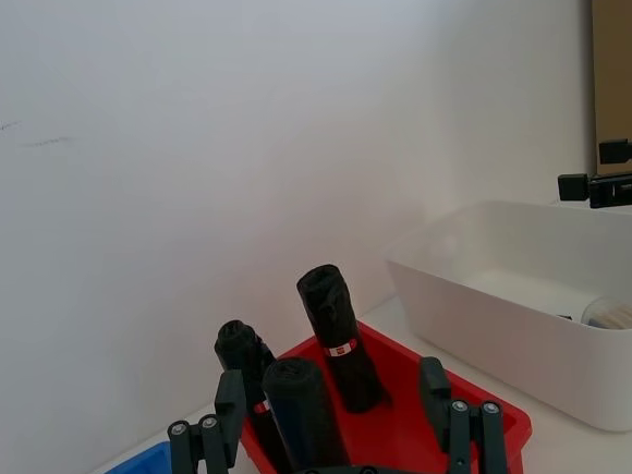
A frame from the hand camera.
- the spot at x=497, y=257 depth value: 60.5 centimeters
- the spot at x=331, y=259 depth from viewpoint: 58.8 centimeters
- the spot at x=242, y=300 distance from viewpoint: 53.2 centimeters
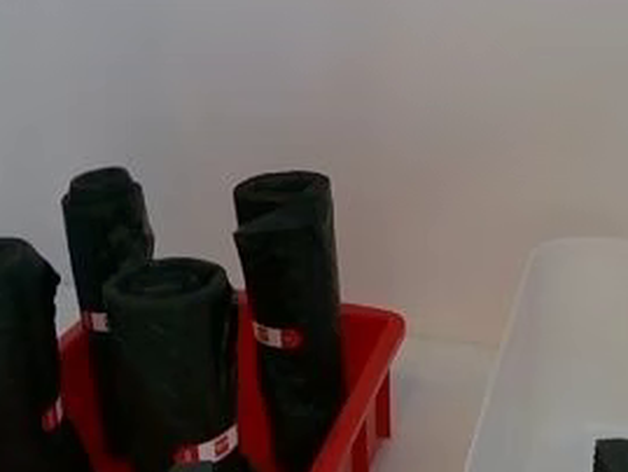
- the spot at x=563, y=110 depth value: 52.8 centimeters
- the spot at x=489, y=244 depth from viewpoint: 58.3 centimeters
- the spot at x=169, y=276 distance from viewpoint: 36.9 centimeters
